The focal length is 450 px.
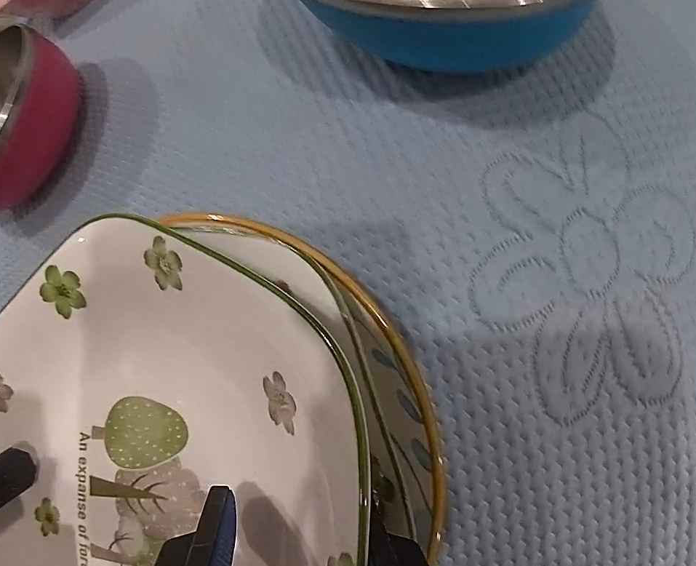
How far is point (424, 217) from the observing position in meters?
0.147

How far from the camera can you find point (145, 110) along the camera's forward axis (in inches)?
7.50

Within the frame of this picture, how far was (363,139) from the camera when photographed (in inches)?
6.19

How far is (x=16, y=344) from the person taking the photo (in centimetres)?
13.4

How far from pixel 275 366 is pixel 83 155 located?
0.170 metres

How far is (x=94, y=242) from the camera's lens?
126 mm

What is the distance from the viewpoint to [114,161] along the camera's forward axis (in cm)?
19.1

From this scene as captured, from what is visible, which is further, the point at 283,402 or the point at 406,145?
the point at 406,145

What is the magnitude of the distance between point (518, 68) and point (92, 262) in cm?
16.4

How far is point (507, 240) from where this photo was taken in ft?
0.454

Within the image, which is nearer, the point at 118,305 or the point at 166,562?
the point at 166,562

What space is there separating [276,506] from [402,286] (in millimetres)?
78

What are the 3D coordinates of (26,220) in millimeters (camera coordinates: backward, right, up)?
(-206, -177, 46)

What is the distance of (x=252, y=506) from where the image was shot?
4.56 inches

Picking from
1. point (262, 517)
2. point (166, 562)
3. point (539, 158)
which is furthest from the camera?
point (539, 158)

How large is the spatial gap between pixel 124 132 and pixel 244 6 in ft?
0.279

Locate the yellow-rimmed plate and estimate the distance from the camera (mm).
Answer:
(411,367), 136 mm

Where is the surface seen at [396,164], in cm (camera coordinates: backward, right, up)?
(-15.3, 1.7, 4.2)
